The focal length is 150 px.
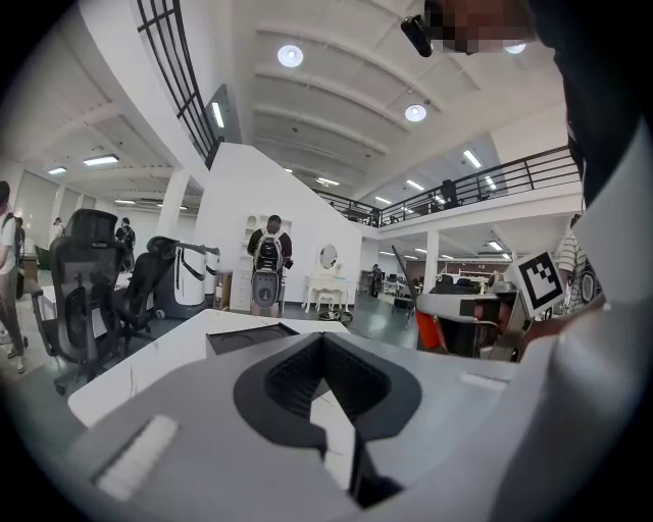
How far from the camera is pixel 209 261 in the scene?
7.482 ft

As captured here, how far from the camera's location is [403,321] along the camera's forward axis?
10.703 ft

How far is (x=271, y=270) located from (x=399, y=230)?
15.122 ft

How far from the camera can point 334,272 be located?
3.702m

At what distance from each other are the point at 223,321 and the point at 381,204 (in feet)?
29.695

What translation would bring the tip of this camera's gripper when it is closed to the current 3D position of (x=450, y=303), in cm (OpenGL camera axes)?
(14.2, 0.0, -3.7)

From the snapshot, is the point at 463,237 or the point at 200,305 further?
the point at 463,237

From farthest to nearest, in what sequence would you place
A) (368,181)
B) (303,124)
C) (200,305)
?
(368,181), (303,124), (200,305)

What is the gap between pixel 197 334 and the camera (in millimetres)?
417

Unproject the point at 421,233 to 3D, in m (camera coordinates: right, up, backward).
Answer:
(3.094, 0.757, -4.295)

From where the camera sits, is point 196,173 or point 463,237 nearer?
point 196,173

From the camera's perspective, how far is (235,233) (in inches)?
113.11

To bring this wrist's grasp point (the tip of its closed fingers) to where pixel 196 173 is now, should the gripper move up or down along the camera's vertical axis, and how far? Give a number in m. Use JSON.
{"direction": "up", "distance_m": 1.632}

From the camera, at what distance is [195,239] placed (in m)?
2.564

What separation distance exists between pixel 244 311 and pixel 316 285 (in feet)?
5.221

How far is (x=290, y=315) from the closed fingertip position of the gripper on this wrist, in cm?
295.8

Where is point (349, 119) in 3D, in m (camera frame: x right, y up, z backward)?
(0.926, 4.812, -4.231)

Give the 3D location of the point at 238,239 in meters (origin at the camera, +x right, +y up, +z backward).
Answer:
(-1.719, 0.389, -2.895)

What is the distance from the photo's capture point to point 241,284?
2.607 metres

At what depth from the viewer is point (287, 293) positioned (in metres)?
3.350

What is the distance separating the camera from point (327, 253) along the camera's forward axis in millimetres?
3709

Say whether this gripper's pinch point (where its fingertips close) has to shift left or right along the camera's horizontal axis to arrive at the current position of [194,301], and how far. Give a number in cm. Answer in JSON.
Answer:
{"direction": "left", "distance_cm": 181.1}

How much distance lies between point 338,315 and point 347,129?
6129 millimetres

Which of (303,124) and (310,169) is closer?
(303,124)

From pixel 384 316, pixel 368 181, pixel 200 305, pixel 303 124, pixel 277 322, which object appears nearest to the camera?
pixel 277 322

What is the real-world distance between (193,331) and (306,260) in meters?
3.102

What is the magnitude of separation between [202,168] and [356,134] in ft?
17.279
